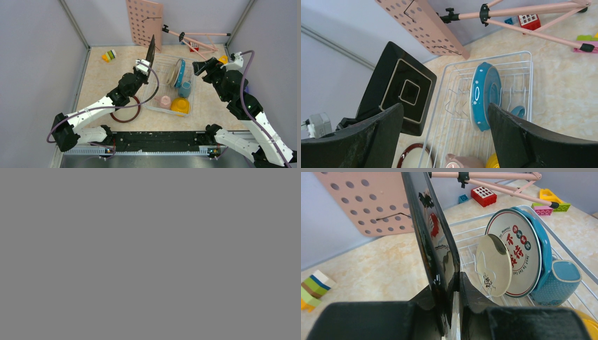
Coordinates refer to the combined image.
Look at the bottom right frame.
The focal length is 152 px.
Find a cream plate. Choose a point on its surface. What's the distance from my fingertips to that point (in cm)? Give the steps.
Where the fingertips would meet: pixel (452, 275), depth ≈ 14.9 cm
Cream plate: pixel (493, 264), depth ≈ 35.9 cm
Ahead = object depth - fingertip depth = 35.9 - 14.9 = 21.0 cm
Right of the fingertips ≈ 9.8 cm
Down from the fingertips ≈ 0.2 cm
Straight-line distance = √(ahead² + right² + down²) = √(21.0² + 9.8² + 0.2²) = 23.2 cm
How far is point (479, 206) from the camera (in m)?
0.624
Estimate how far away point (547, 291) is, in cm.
30.7
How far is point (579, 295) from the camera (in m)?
0.382
